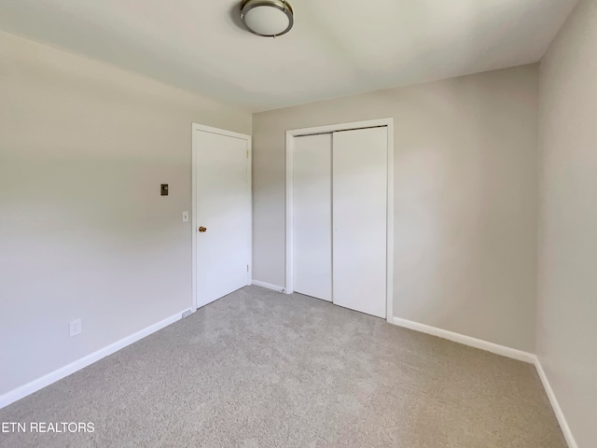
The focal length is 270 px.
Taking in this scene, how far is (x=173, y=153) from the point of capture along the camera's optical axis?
265cm

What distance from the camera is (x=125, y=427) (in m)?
1.53

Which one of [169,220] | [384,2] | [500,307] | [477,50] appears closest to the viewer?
[384,2]

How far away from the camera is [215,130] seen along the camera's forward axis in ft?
9.99

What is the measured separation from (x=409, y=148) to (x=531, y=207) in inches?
41.4

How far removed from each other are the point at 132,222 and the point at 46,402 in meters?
1.33

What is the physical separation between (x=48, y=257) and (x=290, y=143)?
8.27 feet

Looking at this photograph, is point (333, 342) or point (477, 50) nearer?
point (477, 50)

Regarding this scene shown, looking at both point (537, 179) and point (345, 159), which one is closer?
point (537, 179)

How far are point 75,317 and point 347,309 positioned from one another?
2.48 metres

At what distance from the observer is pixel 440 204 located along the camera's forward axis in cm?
239

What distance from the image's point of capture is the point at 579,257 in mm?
1377

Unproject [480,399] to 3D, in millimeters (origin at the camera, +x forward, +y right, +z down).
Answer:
(1725, 1186, 1143)

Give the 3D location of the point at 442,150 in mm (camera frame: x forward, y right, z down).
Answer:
(2355, 1280, -650)

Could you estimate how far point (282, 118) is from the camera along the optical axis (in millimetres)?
3326

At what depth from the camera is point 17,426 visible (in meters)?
1.54

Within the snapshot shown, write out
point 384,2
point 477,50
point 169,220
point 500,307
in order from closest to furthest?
point 384,2, point 477,50, point 500,307, point 169,220

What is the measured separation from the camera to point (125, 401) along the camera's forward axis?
67.2 inches

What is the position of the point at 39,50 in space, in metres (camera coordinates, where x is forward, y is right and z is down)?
(1.79, -1.74, -1.17)

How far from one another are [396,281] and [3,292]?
302cm

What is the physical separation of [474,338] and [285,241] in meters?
2.15

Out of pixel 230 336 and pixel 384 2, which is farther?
pixel 230 336

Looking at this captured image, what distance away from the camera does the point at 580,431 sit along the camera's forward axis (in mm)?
1319
